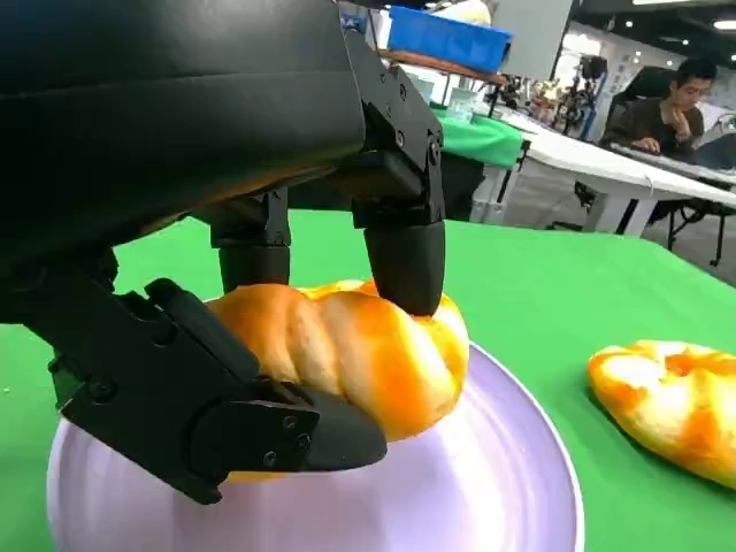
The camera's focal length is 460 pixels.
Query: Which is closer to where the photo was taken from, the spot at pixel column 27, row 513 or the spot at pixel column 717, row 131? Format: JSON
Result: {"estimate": "spot at pixel column 27, row 513"}
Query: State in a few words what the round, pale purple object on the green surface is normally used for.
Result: Serving or holding food
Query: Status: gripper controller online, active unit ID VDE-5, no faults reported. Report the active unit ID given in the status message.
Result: The active unit ID is VDE-5.
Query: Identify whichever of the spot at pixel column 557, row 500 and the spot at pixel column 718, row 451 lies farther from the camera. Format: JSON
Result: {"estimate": "spot at pixel column 718, row 451"}
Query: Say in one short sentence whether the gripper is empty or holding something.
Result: The gripper is holding something.
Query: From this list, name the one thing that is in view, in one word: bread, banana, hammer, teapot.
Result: Bread
